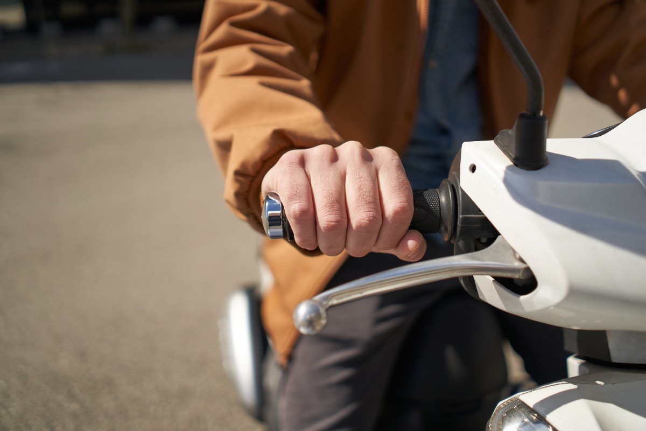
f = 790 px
what depth is the black rubber grip near (426, 210) at -> 583 mm
Give me the width of the handlebar grip near (420, 220), please. -> 28 mm
Please, the length of the handlebar grip near (420, 220)? -> 141 mm
Length of the chrome brake lever near (411, 277)? -> 150 mm
